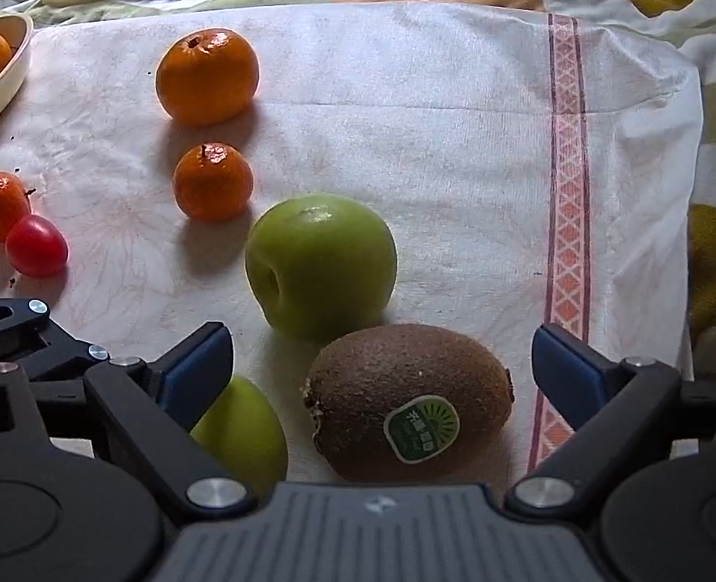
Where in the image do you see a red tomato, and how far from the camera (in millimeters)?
[35, 246], 238 millimeters

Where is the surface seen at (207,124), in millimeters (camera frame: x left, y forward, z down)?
(83, 290, -90)

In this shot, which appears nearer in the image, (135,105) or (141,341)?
(141,341)

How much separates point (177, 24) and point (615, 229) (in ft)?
1.114

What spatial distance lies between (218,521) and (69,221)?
262mm

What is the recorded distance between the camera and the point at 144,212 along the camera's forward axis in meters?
0.267

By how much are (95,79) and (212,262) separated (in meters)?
0.211

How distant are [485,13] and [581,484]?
32.4 cm

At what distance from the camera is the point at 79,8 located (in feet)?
2.756

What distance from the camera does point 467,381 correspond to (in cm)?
15.9

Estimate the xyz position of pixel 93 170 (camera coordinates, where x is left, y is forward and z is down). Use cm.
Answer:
(15.4, 29.2, -6.5)

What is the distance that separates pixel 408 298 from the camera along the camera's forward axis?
0.219 m

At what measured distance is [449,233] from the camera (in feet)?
0.762

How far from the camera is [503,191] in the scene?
0.785 ft

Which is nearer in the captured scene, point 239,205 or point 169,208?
point 239,205

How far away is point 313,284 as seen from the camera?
0.600ft

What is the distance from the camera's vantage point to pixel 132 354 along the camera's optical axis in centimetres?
22.3

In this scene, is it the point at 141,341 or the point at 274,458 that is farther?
the point at 141,341
